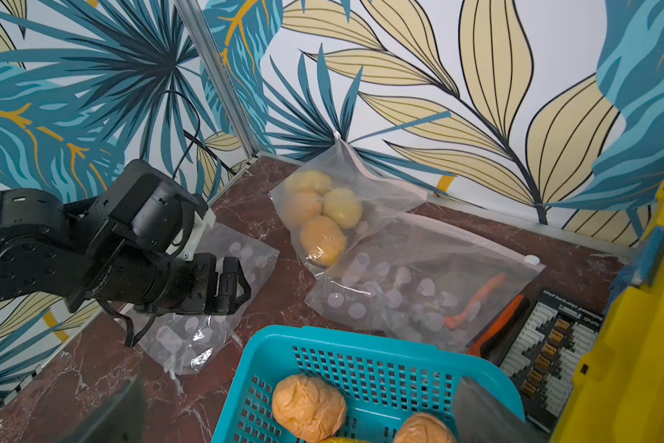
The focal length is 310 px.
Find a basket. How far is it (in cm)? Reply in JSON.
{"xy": [394, 377], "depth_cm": 32.0}
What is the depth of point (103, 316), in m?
0.60
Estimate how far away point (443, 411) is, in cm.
32.1
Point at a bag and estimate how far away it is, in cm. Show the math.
Pixel: (334, 203)
Edges: (316, 156), (369, 234)
Size in pixels = √((369 − 316)² + (234 − 156)²) = 94 px
Actual size ≈ 17.8 cm
Distance = focal length × actual size / size in pixels = 310 × 17.8 / 94 = 58.7 cm
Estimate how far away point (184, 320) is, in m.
0.54
